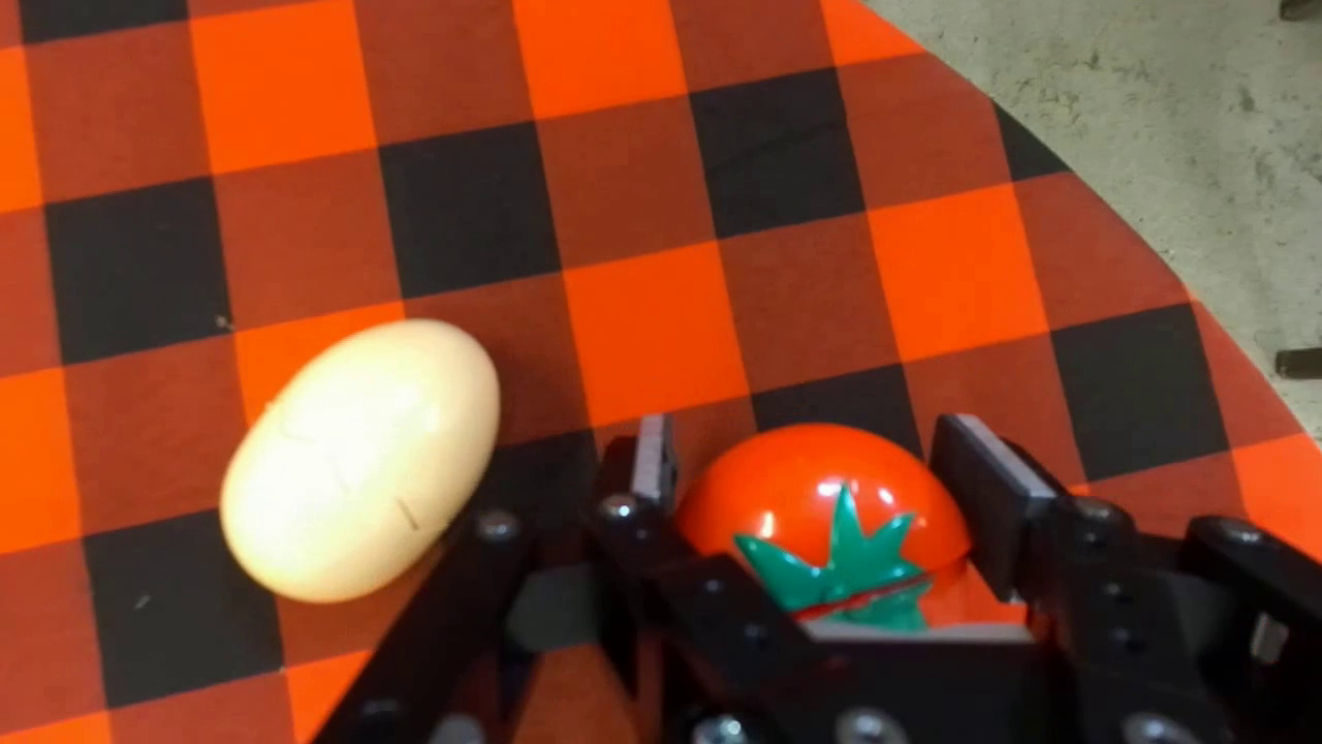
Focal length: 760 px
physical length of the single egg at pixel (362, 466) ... 6.5 cm.
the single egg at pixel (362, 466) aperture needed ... 4.5 cm.
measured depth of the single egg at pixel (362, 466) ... 15.0 cm.
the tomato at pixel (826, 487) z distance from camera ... 14.1 cm.
